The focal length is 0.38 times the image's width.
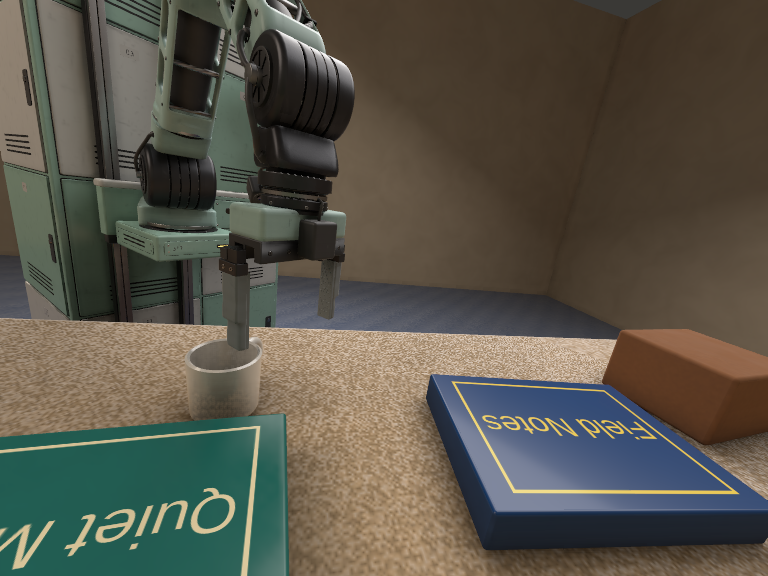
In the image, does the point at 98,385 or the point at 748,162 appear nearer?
the point at 98,385

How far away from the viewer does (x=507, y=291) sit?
4.925 m

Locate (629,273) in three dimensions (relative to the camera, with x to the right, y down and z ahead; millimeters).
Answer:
(2992, -177, 3807)

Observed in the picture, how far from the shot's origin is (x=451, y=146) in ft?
13.371

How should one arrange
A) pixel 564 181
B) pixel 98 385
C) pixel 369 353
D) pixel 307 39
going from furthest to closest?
1. pixel 564 181
2. pixel 369 353
3. pixel 98 385
4. pixel 307 39

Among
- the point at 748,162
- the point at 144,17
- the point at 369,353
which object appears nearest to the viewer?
the point at 369,353

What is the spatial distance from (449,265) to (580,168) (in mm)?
2379

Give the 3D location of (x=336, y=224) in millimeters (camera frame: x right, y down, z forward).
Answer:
(-46, -62, 304)

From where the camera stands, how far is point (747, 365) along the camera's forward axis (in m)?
0.378

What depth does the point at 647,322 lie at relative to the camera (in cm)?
357.0

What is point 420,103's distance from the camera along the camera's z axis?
3.842 m

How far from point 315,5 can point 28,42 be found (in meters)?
3.804

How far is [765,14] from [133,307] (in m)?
5.146

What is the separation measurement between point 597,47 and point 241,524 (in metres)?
5.875

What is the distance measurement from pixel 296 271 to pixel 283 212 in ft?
13.129

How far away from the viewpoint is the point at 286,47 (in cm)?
23.7

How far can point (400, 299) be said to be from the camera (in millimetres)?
3809

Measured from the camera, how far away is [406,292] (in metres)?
4.140

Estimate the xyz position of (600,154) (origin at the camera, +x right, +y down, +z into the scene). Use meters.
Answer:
(2.984, -1.840, 4.305)

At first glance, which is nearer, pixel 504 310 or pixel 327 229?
pixel 327 229

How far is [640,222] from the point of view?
3721 millimetres

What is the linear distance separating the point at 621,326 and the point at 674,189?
64.16 inches

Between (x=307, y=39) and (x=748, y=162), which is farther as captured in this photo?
(x=748, y=162)
